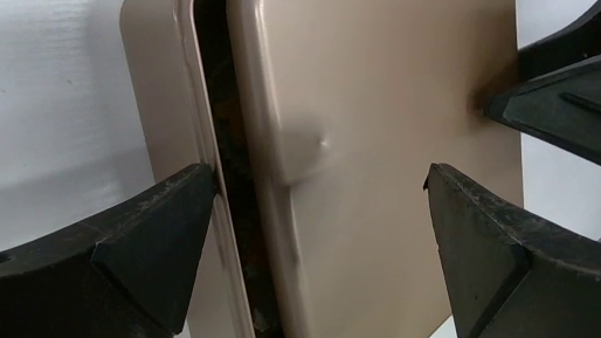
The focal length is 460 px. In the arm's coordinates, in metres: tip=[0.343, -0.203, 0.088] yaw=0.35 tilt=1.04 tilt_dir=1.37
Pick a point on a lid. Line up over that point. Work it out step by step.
Lid: at (368, 161)
Going straight down, the gripper lands at: (311, 169)
Offset right in the picture ≈ 0.029 m
Offset up in the picture ≈ -0.001 m
Picture right, in the arm's axes = (cos(yaw), sin(yaw)) = (cos(0.35), sin(0.35)) = (0.939, 0.343)
Picture up, in the arm's axes = (-sin(yaw), cos(yaw)) = (-0.343, 0.939)
Move = offset right × picture right + offset up × picture up = 0.029 × (0.939, 0.343) + (-0.001) × (-0.343, 0.939) = (0.028, 0.009) m
Goal = tip + move = (0.343, -0.203) + (0.028, 0.009) = (0.371, -0.194) m
Distance to move = √(0.028² + 0.009²) = 0.029 m
Lined up before the move (within 0.02 m)? 0.029 ≥ 0.02, so no
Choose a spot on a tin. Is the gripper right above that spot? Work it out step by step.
Tin: at (153, 55)
Going straight down, the gripper lands at: (311, 169)
Offset right in the picture ≈ -0.037 m
Offset up in the picture ≈ 0.039 m
Picture right, in the arm's axes = (cos(yaw), sin(yaw)) = (cos(0.35), sin(0.35)) = (0.939, 0.343)
Picture up, in the arm's axes = (-sin(yaw), cos(yaw)) = (-0.343, 0.939)
Move = offset right × picture right + offset up × picture up = -0.037 × (0.939, 0.343) + 0.039 × (-0.343, 0.939) = (-0.048, 0.024) m
Goal = tip + move = (0.343, -0.203) + (-0.048, 0.024) = (0.295, -0.179) m
Distance to move = √((-0.048)² + 0.024²) = 0.054 m
Lined up (within 0.02 m)? 0.054 ≥ 0.02, so no
